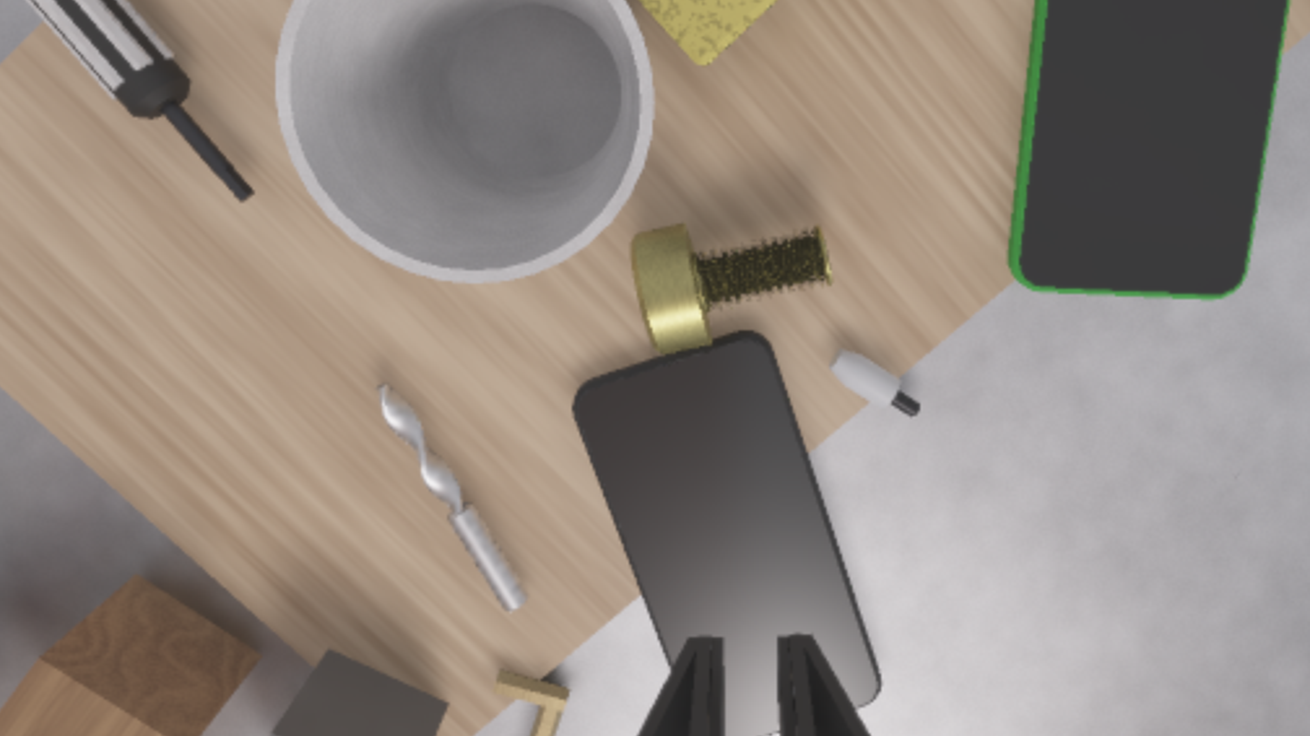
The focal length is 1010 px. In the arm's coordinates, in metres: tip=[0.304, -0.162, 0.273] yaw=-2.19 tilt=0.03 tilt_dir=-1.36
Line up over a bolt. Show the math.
Bolt: at (729, 274)
Where the gripper would land: (730, 300)
Offset right in the picture ≈ -0.001 m
Offset up in the picture ≈ 0.014 m
Picture right, in the arm's axes = (cos(yaw), sin(yaw)) = (cos(-2.19), sin(-2.19)) = (-0.580, -0.814)
Picture up, in the arm's axes = (-sin(yaw), cos(yaw)) = (0.814, -0.580)
Move = offset right * picture right + offset up * picture up = -0.001 * (-0.580, -0.814) + 0.014 * (0.814, -0.580) = (0.012, -0.007) m
New position = tip + move = (0.304, -0.162) + (0.012, -0.007) = (0.316, -0.169) m
Length of the move = sqrt(0.012^2 + (-0.007)^2) = 0.014 m
Already lined up (within 0.02 m)? 0.014 < 0.02, so yes
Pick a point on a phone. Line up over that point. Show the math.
Phone: at (723, 518)
Where the gripper would land: (730, 300)
Offset right in the picture ≈ -0.004 m
Offset up in the picture ≈ -0.073 m
Picture right, in the arm's axes = (cos(yaw), sin(yaw)) = (cos(-2.19), sin(-2.19)) = (-0.580, -0.814)
Picture up, in the arm's axes = (-sin(yaw), cos(yaw)) = (0.814, -0.580)
Move = offset right * picture right + offset up * picture up = -0.004 * (-0.580, -0.814) + (-0.073) * (0.814, -0.580) = (-0.057, 0.046) m
New position = tip + move = (0.304, -0.162) + (-0.057, 0.046) = (0.247, -0.116) m
Length of the move = sqrt((-0.057)^2 + 0.046^2) = 0.073 m
Already lined up (within 0.02 m)? 0.073 >= 0.02, so no
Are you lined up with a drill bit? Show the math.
Drill bit: at (450, 495)
Where the gripper would land: (730, 300)
Offset right in the picture ≈ -0.094 m
Offset up in the picture ≈ -0.062 m
Picture right, in the arm's axes = (cos(yaw), sin(yaw)) = (cos(-2.19), sin(-2.19)) = (-0.580, -0.814)
Picture up, in the arm's axes = (-sin(yaw), cos(yaw)) = (0.814, -0.580)
Move = offset right * picture right + offset up * picture up = -0.094 * (-0.580, -0.814) + (-0.062) * (0.814, -0.580) = (0.004, 0.112) m
New position = tip + move = (0.304, -0.162) + (0.004, 0.112) = (0.308, -0.050) m
Length of the move = sqrt(0.004^2 + 0.112^2) = 0.112 m
Lined up (within 0.02 m)? 0.112 >= 0.02, so no
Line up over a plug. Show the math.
Plug: at (872, 381)
Where the gripper would land: (730, 300)
Offset right in the picture ≈ 0.044 m
Offset up in the picture ≈ -0.026 m
Picture right, in the arm's axes = (cos(yaw), sin(yaw)) = (cos(-2.19), sin(-2.19)) = (-0.580, -0.814)
Picture up, in the arm's axes = (-sin(yaw), cos(yaw)) = (0.814, -0.580)
Move = offset right * picture right + offset up * picture up = 0.044 * (-0.580, -0.814) + (-0.026) * (0.814, -0.580) = (-0.047, -0.021) m
New position = tip + move = (0.304, -0.162) + (-0.047, -0.021) = (0.257, -0.183) m
Length of the move = sqrt((-0.047)^2 + (-0.021)^2) = 0.051 m
Already lined up (within 0.02 m)? 0.051 >= 0.02, so no
